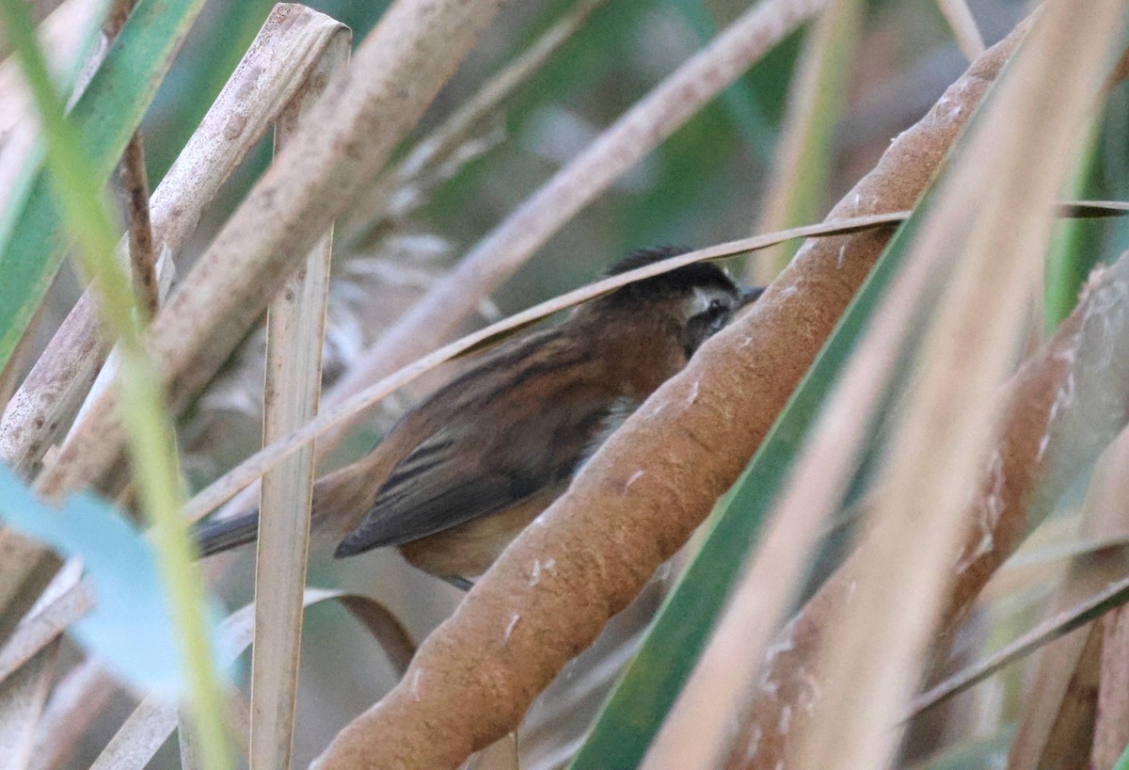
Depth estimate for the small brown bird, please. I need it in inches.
13.2 inches
